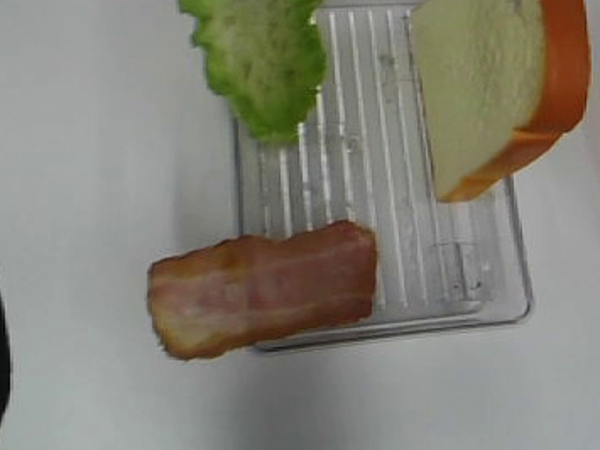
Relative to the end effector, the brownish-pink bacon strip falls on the left.
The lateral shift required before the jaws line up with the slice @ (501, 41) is 7.3 centimeters to the right.
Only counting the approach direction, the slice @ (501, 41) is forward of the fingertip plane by 24.3 centimeters.
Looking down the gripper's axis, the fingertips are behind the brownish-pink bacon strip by 20.7 centimeters.
